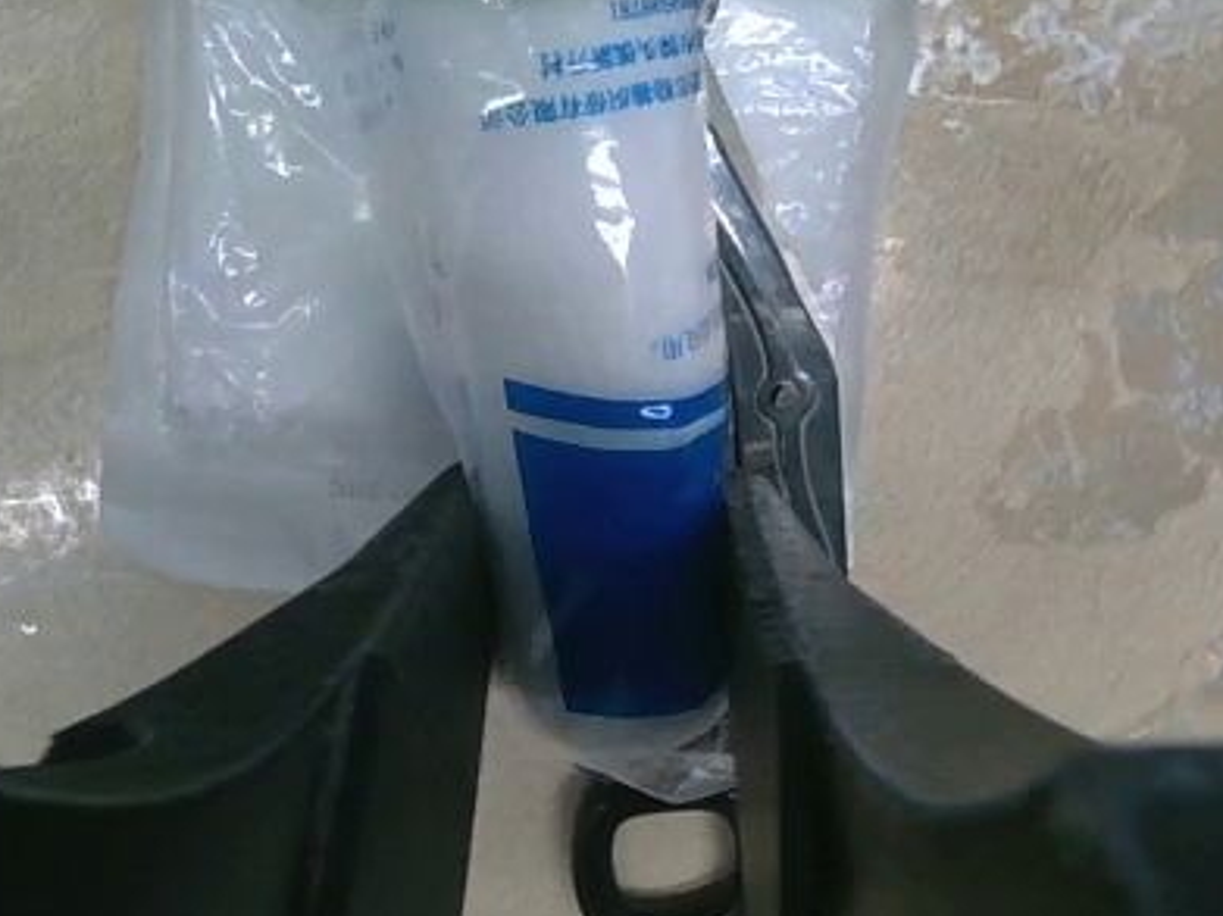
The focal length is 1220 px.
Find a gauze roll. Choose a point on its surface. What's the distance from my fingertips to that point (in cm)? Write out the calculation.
Where the fingertips would meet: pixel (606, 496), depth ≈ 14.8 cm
Gauze roll: pixel (539, 182), depth ≈ 11.5 cm
Ahead = object depth - fingertip depth = 11.5 - 14.8 = -3.3 cm
Right of the fingertips ≈ -0.4 cm
Down from the fingertips ≈ -3.5 cm
Straight-line distance = √(ahead² + right² + down²) = √((-3.3)² + (-0.4)² + (-3.5)²) = 4.8 cm
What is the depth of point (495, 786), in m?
0.174
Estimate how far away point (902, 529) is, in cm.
18.0
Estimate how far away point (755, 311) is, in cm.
14.5
